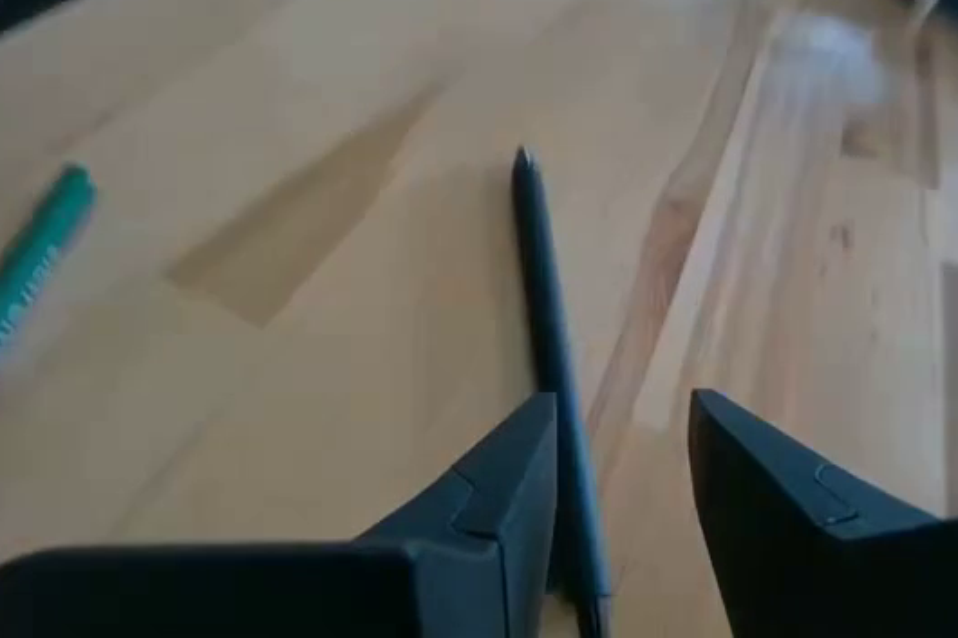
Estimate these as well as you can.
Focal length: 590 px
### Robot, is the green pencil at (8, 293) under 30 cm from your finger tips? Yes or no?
Yes.

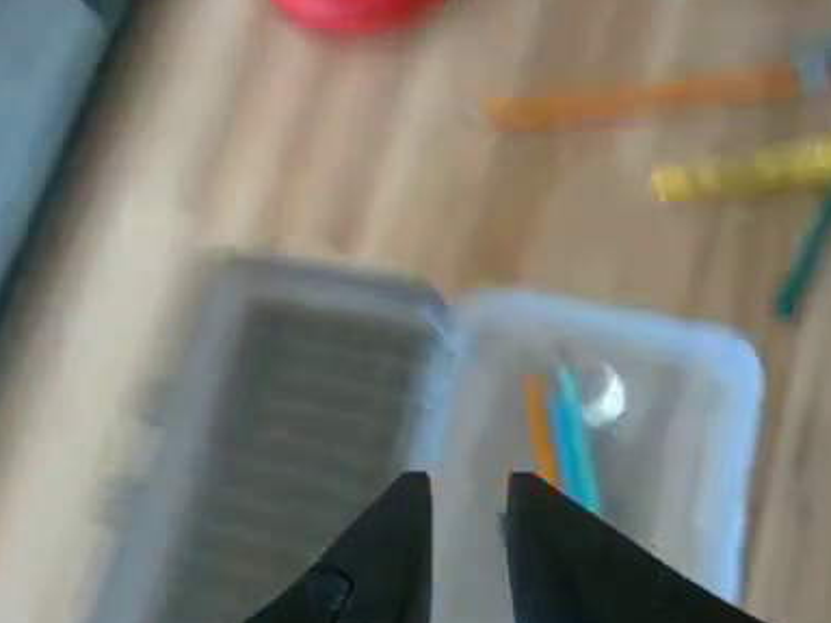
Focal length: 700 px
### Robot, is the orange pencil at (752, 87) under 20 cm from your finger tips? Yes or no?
No.

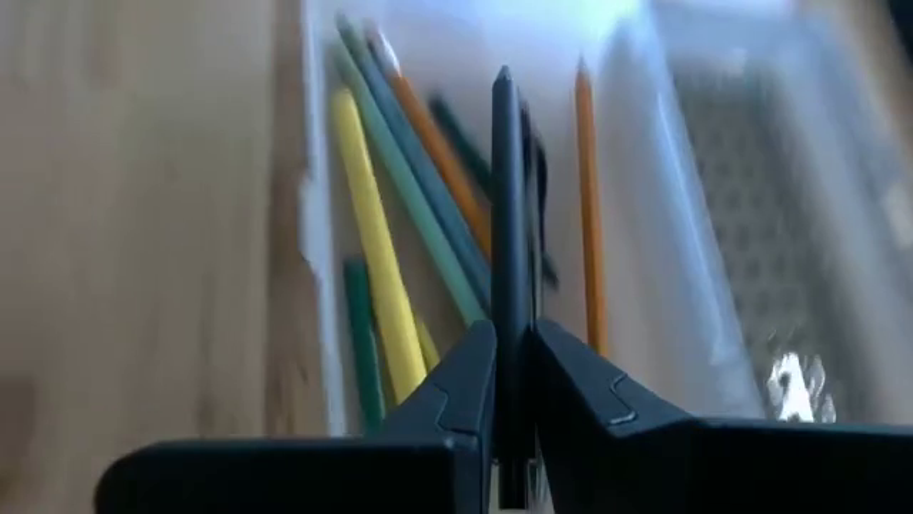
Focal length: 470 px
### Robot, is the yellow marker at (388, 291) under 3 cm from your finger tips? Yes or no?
No.

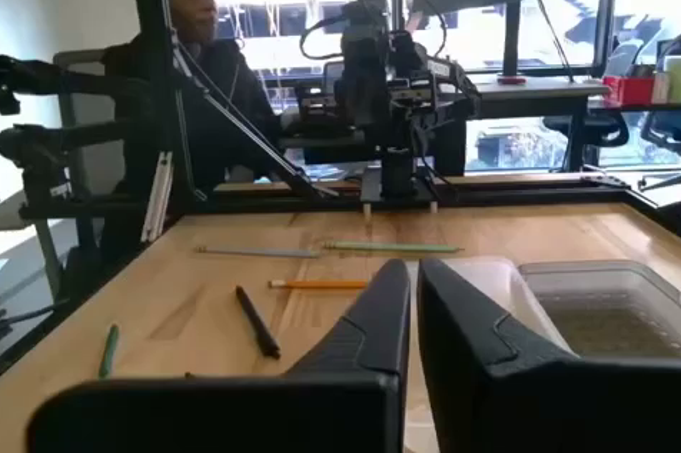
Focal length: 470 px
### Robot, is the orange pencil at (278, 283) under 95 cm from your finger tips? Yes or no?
Yes.

